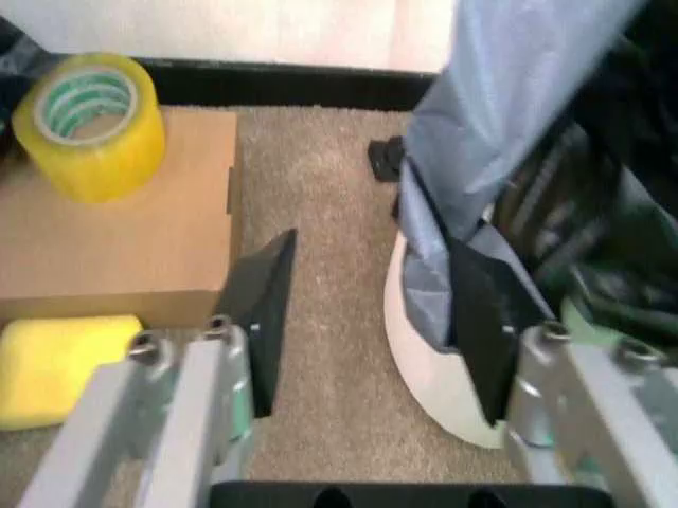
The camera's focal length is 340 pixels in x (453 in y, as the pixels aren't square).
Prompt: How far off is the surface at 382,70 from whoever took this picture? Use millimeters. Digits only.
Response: 501

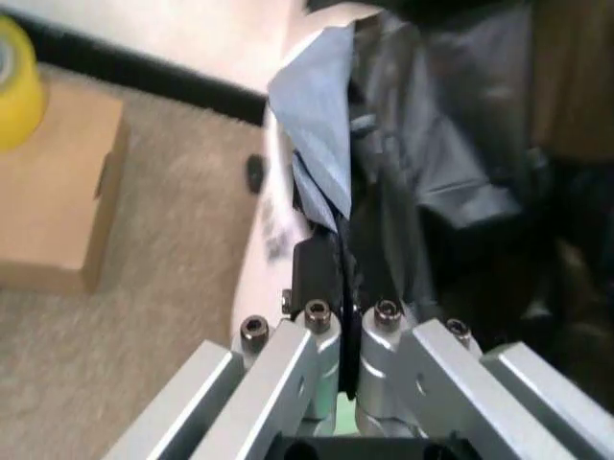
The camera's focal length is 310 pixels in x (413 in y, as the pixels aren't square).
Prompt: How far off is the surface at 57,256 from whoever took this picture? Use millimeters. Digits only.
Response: 304

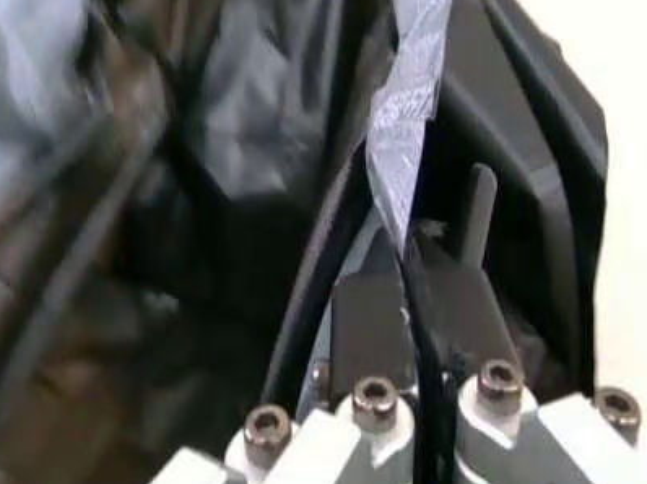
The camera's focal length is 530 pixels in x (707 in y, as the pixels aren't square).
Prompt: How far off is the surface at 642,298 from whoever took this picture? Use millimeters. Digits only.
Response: 305

